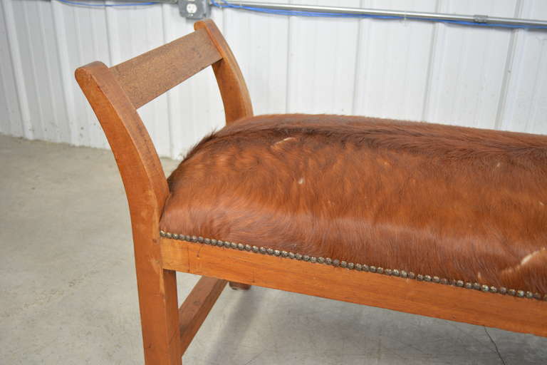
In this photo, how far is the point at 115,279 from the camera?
1.44 m

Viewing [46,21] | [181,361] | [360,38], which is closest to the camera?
[181,361]

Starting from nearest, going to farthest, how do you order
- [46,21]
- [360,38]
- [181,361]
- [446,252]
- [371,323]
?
1. [446,252]
2. [181,361]
3. [371,323]
4. [360,38]
5. [46,21]

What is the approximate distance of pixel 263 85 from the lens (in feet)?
6.91

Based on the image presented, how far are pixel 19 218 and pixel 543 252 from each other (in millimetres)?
1682

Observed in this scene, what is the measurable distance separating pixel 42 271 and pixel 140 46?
1135mm

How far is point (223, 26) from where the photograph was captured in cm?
205

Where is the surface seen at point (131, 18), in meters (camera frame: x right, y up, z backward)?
(-0.62, 0.72, -2.16)

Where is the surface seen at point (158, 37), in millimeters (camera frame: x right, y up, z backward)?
(-503, 634, -2146)

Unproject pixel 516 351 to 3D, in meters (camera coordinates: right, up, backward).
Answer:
(0.59, -0.41, -1.20)

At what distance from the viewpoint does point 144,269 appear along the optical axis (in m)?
0.87

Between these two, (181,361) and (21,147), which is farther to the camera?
(21,147)

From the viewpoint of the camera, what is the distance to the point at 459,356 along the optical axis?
117cm

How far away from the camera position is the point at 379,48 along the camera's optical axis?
1927mm

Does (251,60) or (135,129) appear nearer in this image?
(135,129)

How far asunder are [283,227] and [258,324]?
1.87 feet

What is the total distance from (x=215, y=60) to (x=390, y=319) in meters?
0.80

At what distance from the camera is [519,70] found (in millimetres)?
1843

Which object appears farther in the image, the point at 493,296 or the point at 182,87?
the point at 182,87

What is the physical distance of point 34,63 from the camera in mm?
2408

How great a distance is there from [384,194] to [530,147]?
336 millimetres

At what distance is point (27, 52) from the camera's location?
94.4 inches

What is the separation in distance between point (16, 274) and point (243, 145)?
935 millimetres
